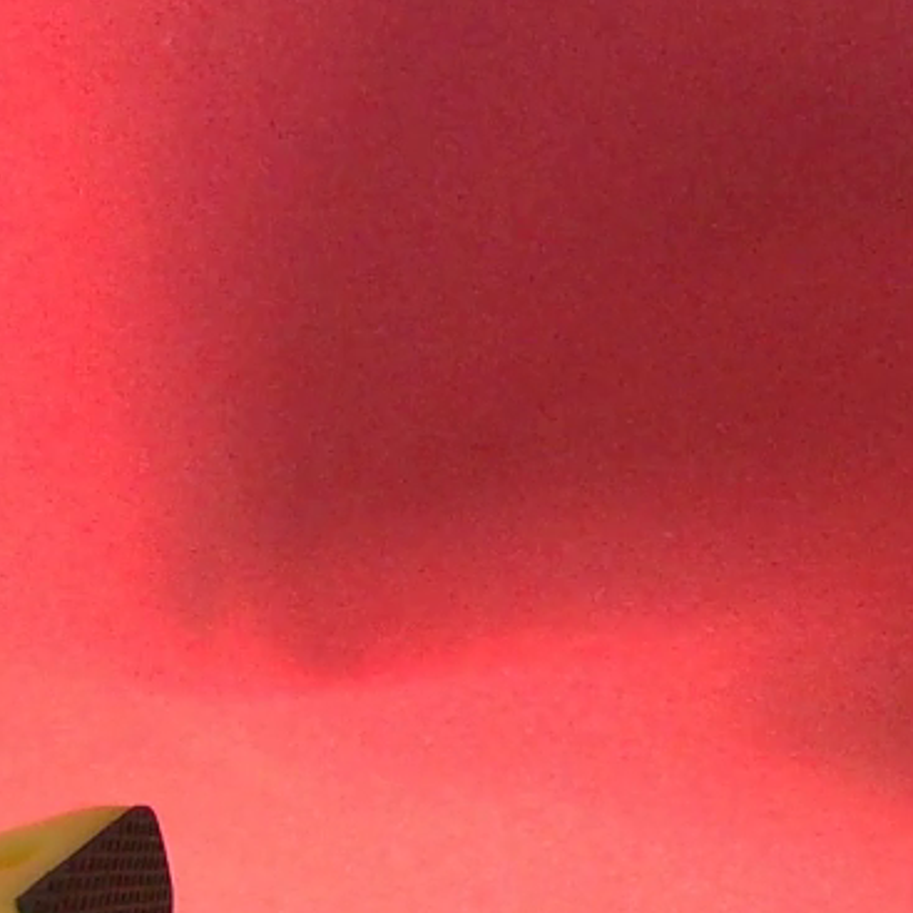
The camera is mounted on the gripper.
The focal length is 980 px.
**Question:** Fingertips to the red sheet at (506, 401), what's the distance in centimeters? Spell it out.
**Answer:** Four centimetres.

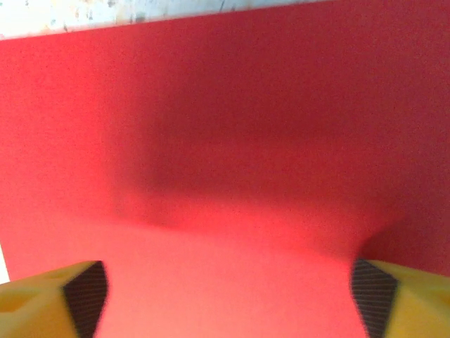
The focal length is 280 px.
**Question:** Fingertips to the red sheet at (223, 156), what's the distance in centimeters? Spell it out.
**Answer:** Four centimetres.

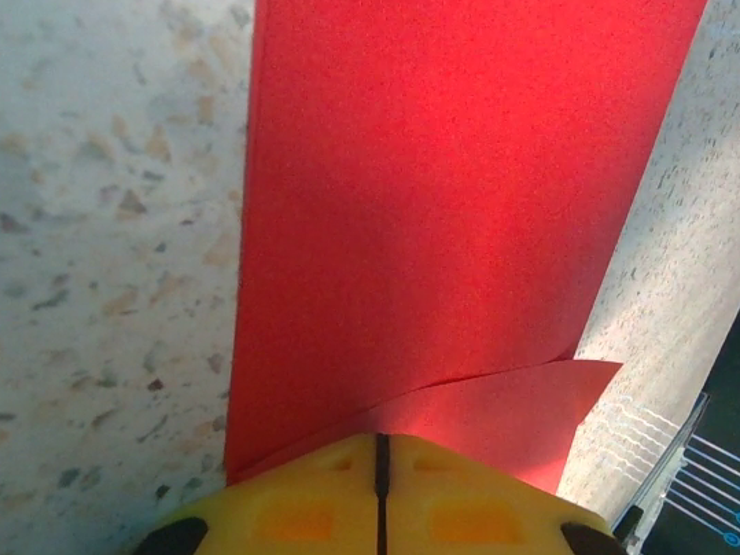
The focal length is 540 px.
**Question:** Fingertips to the red paper at (514, 421), what's the distance in centimeters? Spell it out.
**Answer:** Six centimetres.

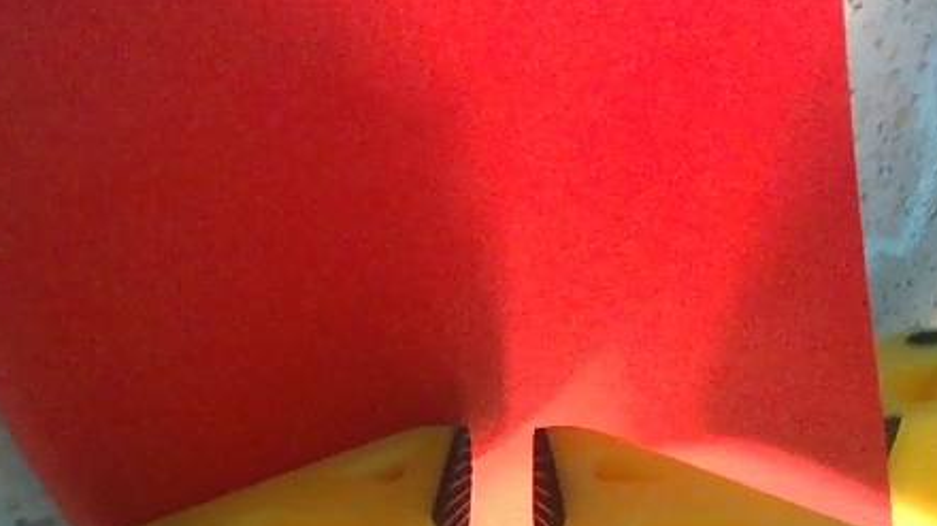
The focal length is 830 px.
**Question:** Fingertips to the red paper sheet at (297, 109), what's the distance in centimeters? Spell it out.
**Answer:** Five centimetres.

